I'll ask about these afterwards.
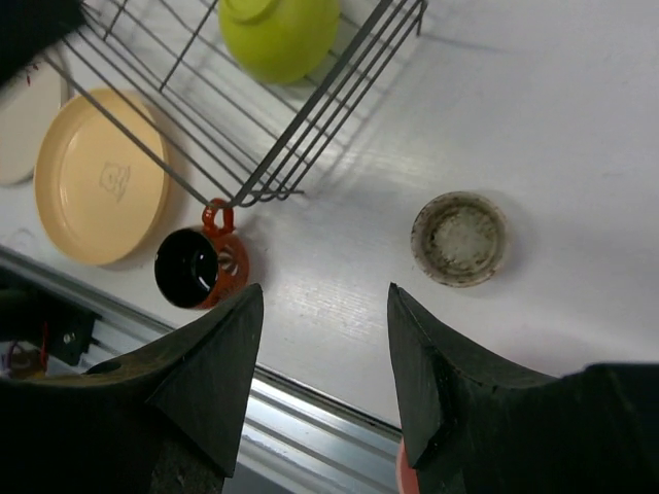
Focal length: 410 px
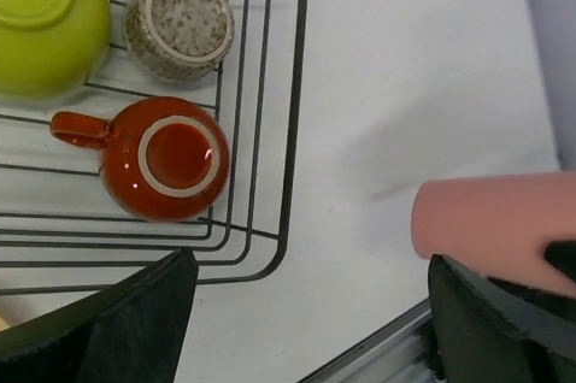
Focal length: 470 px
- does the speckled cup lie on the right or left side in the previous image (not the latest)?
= right
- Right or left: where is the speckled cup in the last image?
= left
